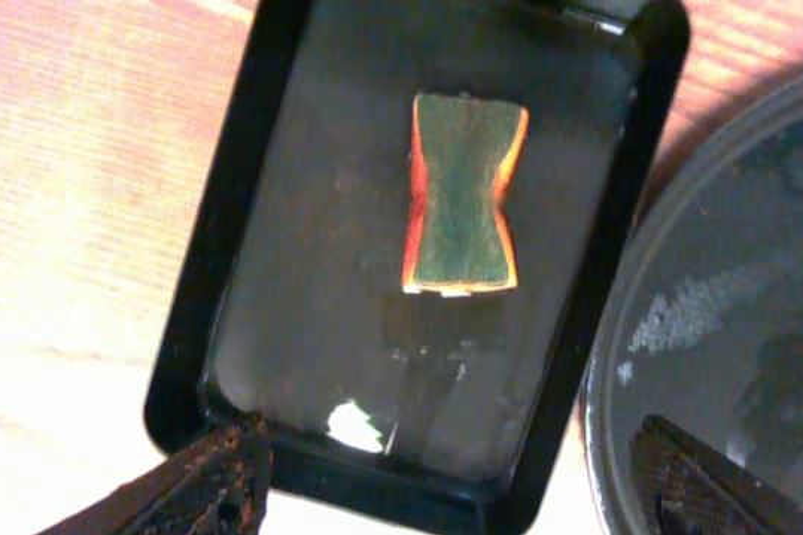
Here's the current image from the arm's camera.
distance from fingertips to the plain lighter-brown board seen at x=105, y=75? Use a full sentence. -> The plain lighter-brown board seen at x=105, y=75 sits 27.5 cm from the gripper's fingertips.
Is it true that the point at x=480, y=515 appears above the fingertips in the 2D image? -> No.
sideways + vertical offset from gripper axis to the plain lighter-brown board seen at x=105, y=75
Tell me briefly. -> Move the gripper 18.2 cm left and 5.3 cm up.
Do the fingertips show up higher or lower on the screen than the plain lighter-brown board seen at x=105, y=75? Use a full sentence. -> The fingertips are lower in the frame.
